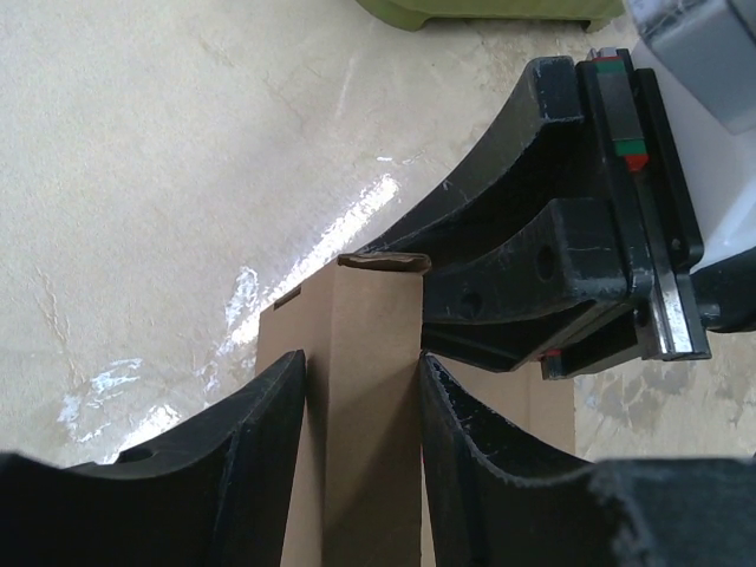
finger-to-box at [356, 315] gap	0.9 in
